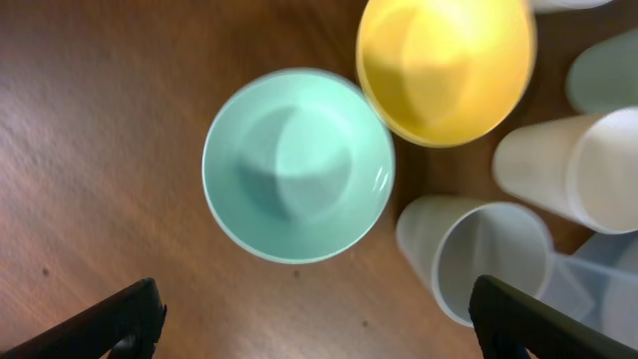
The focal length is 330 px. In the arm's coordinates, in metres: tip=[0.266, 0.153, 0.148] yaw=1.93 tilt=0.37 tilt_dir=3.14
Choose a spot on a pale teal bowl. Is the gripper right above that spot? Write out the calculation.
Pale teal bowl: pixel (297, 163)
Where the gripper would land: (290, 200)
Error right in the image ≈ 0.005 m
Error up in the image ≈ 0.029 m
Image right, in the arm's axes = (cos(yaw), sin(yaw)) = (cos(1.93), sin(1.93)) = (-0.352, 0.936)
Image up, in the arm's axes = (-sin(yaw), cos(yaw)) = (-0.936, -0.352)
Move = error right · image right + error up · image up = 0.005 · (-0.352, 0.936) + 0.029 · (-0.936, -0.352) = (-0.029, -0.006) m
New position = tip + move = (0.266, 0.153) + (-0.029, -0.006) = (0.237, 0.147) m
Distance to move = √((-0.029)² + (-0.006)²) = 0.030 m
Lined up (within 0.02 m)? 0.030 ≥ 0.02, so no
